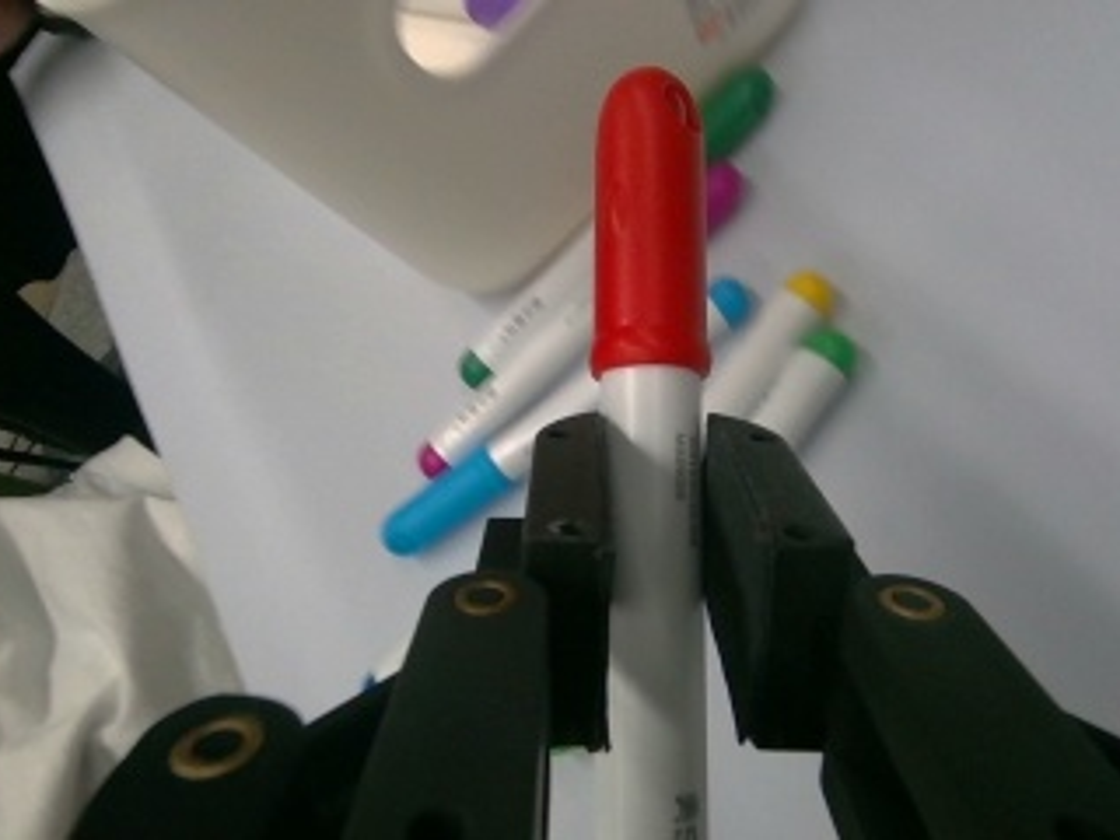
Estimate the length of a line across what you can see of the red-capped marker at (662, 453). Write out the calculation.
Actual span: about 1.1 cm
Endpoints: (607, 453), (698, 453)
Apparent span = 698 - 607 = 91 px
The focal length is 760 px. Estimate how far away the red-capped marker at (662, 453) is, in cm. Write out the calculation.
Depth = focal length * actual span / apparent span = 760 * 1.1 / 91 = 9.2 cm
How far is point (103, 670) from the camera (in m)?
0.349
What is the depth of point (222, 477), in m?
0.303
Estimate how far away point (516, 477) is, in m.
0.236
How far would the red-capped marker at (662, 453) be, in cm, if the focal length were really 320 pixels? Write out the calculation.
Depth = focal length * actual span / apparent span = 320 * 1.1 / 91 = 3.9 cm
